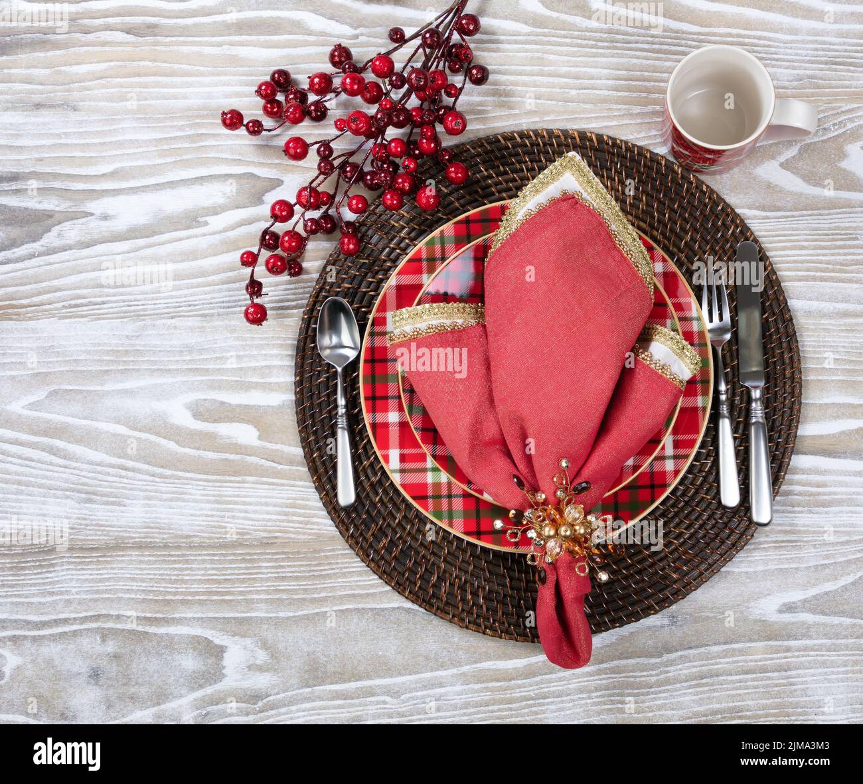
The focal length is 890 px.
**Question:** The red cloth napkin at [551, 368] and the round brown charger at [681, 513]: distance? Answer in mm. Just the number.
**Answer:** 177

**Question:** Estimate the distance between the camera and the round brown charger. Answer in mm. Just the number.
**Answer:** 685

**Question:** How far does the camera sit from the butter knife at [754, 382]? Answer in mm. Just the number.
**Answer:** 680

**Question:** How far back from the lens is the red plaid dinner plate? Answer in mm. Just the number.
**Answer:** 671

**Question:** Need depth of the red cloth napkin from the camera. Answer in mm. Just the number.
**Answer:** 601

